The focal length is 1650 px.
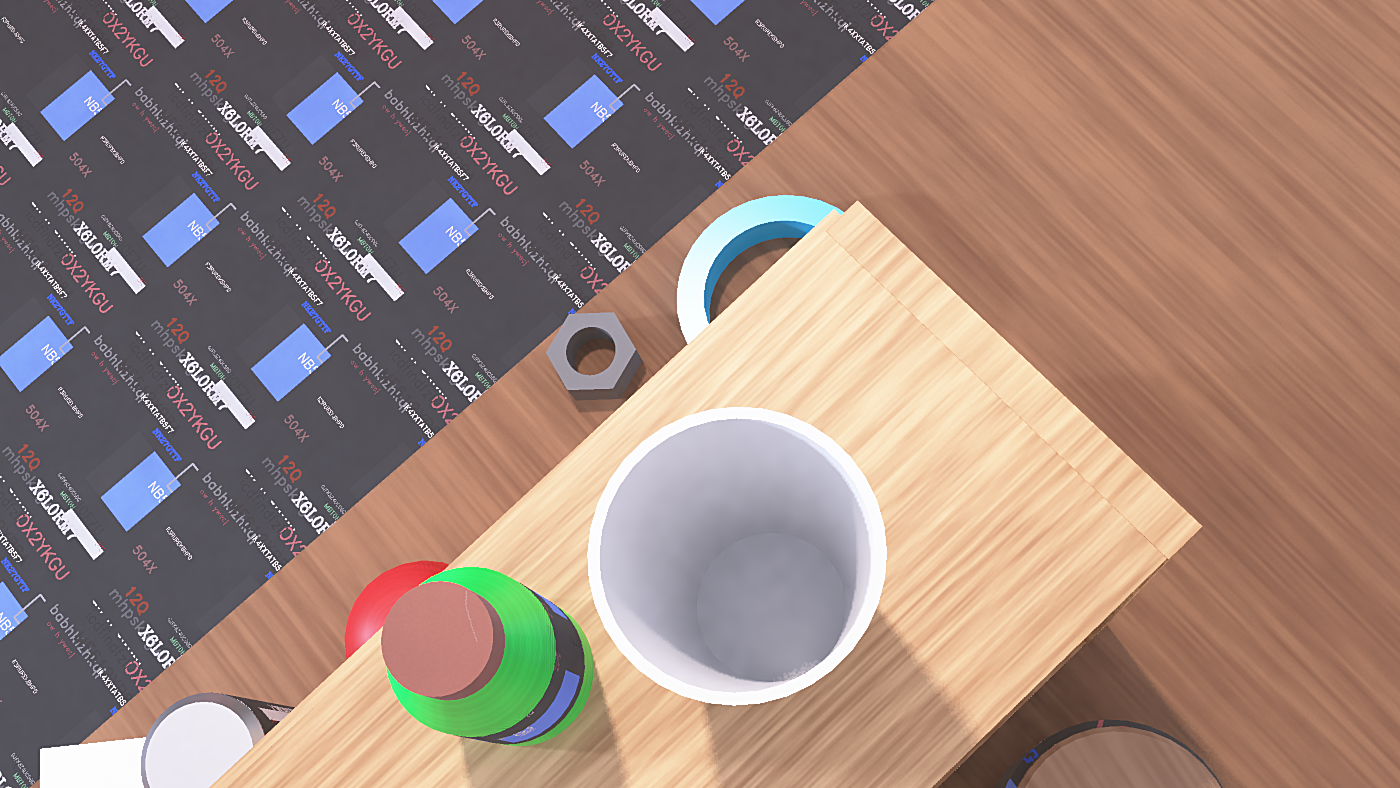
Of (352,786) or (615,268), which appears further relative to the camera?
(615,268)

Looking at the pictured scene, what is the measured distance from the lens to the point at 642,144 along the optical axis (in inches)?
73.91

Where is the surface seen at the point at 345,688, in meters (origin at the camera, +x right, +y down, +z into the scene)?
(-0.113, 0.094, 0.526)

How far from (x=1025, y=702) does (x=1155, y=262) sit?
221mm

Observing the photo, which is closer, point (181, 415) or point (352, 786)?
point (352, 786)

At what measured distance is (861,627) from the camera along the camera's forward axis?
0.401m

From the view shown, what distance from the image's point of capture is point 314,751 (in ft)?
1.712

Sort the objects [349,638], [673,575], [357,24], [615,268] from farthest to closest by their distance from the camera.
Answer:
1. [357,24]
2. [615,268]
3. [349,638]
4. [673,575]

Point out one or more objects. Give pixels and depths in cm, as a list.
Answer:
- nut (576, 339): 80.8 cm
- bottle (486, 658): 42.5 cm

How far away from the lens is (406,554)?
2.639 feet

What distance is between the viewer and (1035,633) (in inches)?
19.81

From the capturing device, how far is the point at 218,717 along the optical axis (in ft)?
2.159

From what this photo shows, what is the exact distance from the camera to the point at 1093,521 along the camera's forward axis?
0.509 meters

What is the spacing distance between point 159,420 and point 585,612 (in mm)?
1463

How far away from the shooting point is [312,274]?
1.888 m

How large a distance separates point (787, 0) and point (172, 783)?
1422mm

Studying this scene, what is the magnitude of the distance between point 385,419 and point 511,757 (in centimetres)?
135.4

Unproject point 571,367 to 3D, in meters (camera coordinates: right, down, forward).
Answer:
(-0.062, -0.013, 0.796)
